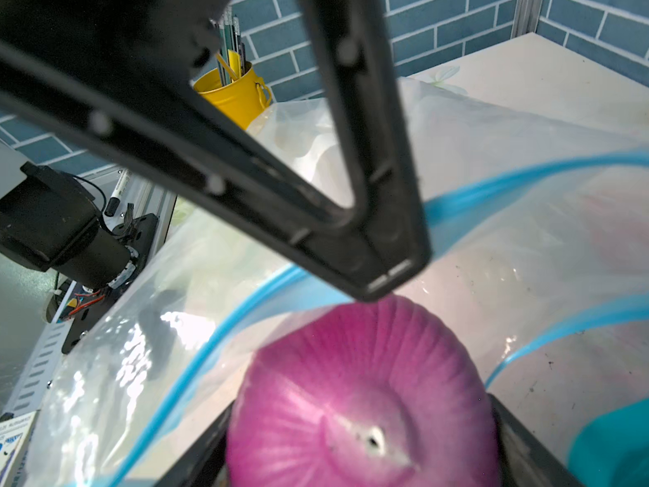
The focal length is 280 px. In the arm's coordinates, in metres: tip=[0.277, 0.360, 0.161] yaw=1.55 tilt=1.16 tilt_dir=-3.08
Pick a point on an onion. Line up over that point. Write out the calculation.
Onion: pixel (361, 365)
Where the gripper would land: (355, 410)
Error right in the image ≈ 0.008 m
Error up in the image ≈ 0.003 m
Image right, in the arm's axes = (cos(yaw), sin(yaw)) = (cos(1.55), sin(1.55)) = (0.021, 1.000)
Image up, in the arm's axes = (-sin(yaw), cos(yaw)) = (-1.000, 0.021)
Move = error right × image right + error up × image up = 0.008 × (0.021, 1.000) + 0.003 × (-1.000, 0.021) = (-0.003, 0.008) m
New position = tip + move = (0.277, 0.360) + (-0.003, 0.008) = (0.274, 0.368) m
Distance to move = √((-0.003)² + 0.008²) = 0.009 m
Lined up before moving (within 0.02 m)? 0.009 < 0.02, so yes
